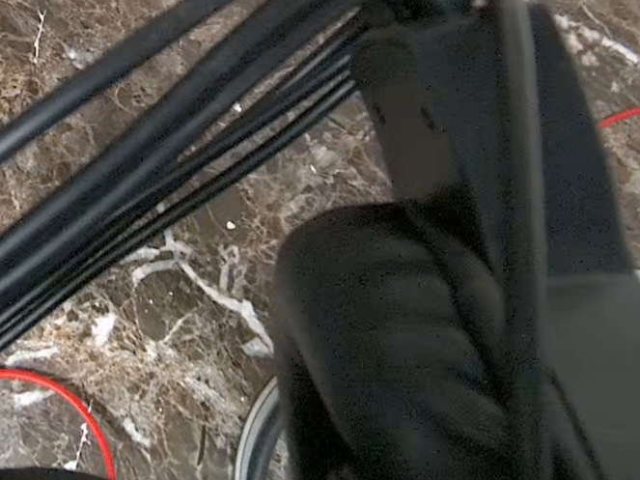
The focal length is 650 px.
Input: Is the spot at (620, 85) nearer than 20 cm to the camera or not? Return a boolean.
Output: false
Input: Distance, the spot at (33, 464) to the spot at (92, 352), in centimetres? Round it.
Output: about 5 cm
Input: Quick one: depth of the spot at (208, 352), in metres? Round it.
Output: about 0.32 m
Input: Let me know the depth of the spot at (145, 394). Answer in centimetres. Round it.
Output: about 30 cm
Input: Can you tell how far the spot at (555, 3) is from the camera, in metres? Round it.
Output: about 0.41 m
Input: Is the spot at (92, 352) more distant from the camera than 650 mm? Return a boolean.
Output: false
